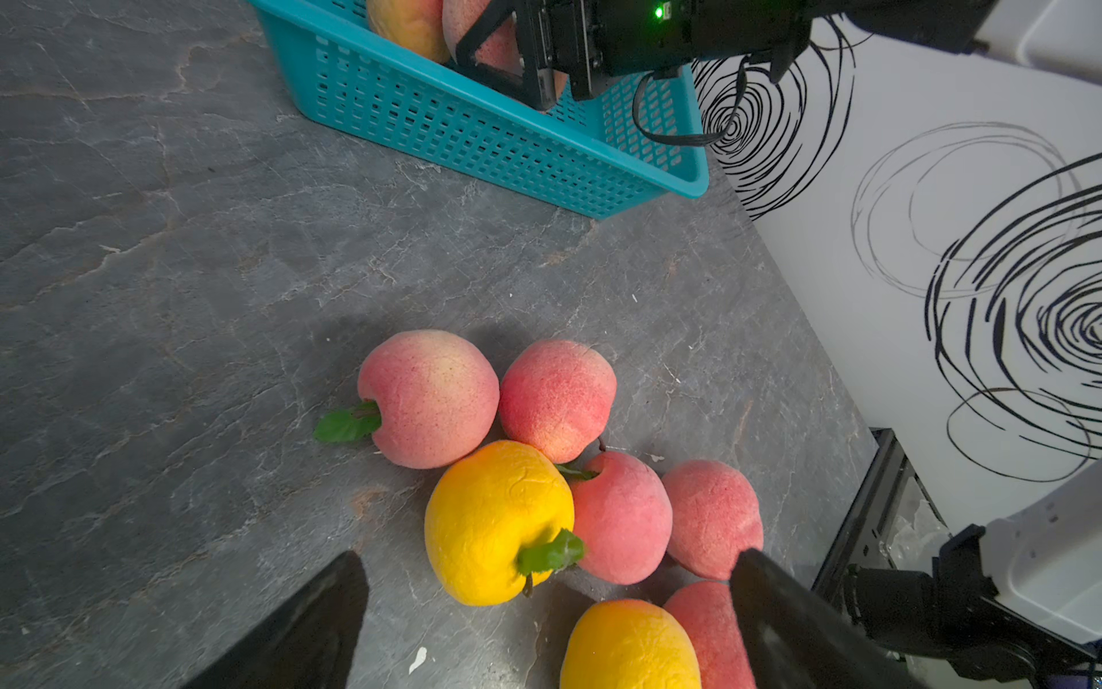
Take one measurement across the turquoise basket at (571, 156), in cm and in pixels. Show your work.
Physical span ≈ 31.5 cm
Opposite edges: (275, 53), (706, 171)
Apparent span = √((706 - 275)² + (171 - 53)²) = 447 px
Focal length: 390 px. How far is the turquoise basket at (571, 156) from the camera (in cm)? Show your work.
Distance from the camera = focal length · physical span / apparent span = 390 · 31.5 / 447 = 27.5 cm
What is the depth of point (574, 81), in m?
0.239
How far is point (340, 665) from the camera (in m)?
0.083
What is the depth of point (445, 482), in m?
0.202
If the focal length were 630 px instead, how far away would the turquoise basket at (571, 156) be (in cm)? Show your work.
Distance from the camera = focal length · physical span / apparent span = 630 · 31.5 / 447 = 44.4 cm
